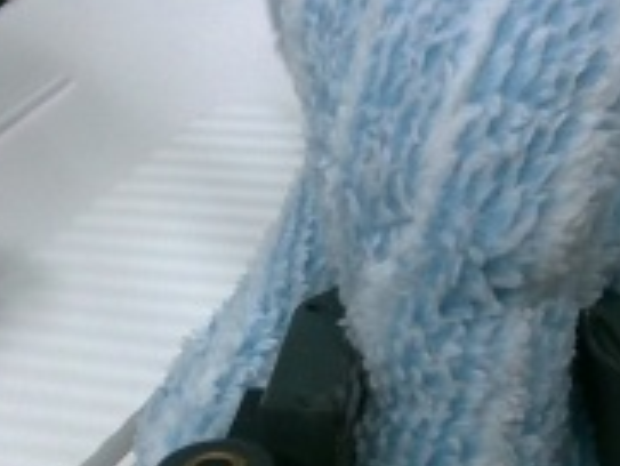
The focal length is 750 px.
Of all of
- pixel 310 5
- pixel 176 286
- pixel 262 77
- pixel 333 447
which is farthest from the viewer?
pixel 262 77

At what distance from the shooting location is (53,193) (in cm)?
14.4

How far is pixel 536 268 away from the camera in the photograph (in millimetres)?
72

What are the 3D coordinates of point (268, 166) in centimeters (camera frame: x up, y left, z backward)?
(1.1, 0.7, -13.2)

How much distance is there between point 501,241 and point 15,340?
83 millimetres

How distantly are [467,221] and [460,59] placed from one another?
0.016 m

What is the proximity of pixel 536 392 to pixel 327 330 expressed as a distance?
2.4 cm

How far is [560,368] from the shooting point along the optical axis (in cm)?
7.3

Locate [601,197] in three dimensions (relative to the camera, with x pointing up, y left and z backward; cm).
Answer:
(0.4, -2.9, -7.3)

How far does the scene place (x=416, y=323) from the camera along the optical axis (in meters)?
0.075

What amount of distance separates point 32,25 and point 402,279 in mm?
136

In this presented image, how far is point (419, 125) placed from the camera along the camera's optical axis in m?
0.077

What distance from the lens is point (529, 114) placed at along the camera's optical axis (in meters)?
0.073

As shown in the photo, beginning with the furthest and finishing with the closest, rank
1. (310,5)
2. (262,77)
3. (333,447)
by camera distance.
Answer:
(262,77) → (310,5) → (333,447)

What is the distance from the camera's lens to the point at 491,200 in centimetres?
7.4

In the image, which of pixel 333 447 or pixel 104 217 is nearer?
pixel 333 447

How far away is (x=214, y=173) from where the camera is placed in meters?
0.134

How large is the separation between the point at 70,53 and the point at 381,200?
113 millimetres

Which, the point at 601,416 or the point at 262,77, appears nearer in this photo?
the point at 601,416

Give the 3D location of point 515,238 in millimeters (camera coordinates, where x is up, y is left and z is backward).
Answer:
(0, -21, -73)

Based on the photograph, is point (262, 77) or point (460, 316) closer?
point (460, 316)

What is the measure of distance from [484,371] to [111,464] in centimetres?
6.0

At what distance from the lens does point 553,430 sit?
72 mm
